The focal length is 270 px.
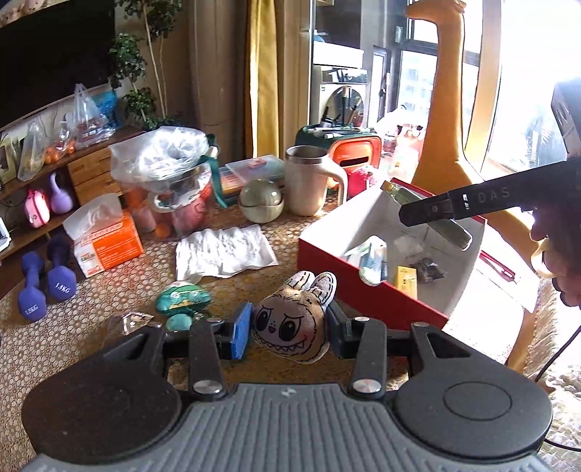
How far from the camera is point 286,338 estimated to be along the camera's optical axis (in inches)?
4.68

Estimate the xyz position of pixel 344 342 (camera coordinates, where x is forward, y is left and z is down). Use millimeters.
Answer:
(96, -21, 38)

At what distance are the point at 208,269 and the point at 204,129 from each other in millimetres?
1472

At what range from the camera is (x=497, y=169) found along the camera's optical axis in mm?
1916

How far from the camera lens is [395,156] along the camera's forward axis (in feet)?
6.871

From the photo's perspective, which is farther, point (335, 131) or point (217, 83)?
point (217, 83)

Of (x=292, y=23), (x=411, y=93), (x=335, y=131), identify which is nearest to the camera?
(x=335, y=131)

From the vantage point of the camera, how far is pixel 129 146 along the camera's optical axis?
0.365 metres

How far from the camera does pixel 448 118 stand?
80.2 centimetres

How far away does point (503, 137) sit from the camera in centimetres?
179.1

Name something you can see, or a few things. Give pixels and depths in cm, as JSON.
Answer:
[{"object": "desk", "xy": [73, 344], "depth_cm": 29.9}]

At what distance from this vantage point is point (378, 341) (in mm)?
81

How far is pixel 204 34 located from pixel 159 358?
1.769 meters

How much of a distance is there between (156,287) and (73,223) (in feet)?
0.686

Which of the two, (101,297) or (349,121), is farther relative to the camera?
(349,121)

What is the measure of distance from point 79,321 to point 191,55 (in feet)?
5.463

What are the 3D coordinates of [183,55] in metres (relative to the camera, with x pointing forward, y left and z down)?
(1.349, 0.668, -1.190)

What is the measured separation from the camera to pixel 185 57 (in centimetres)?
136.4
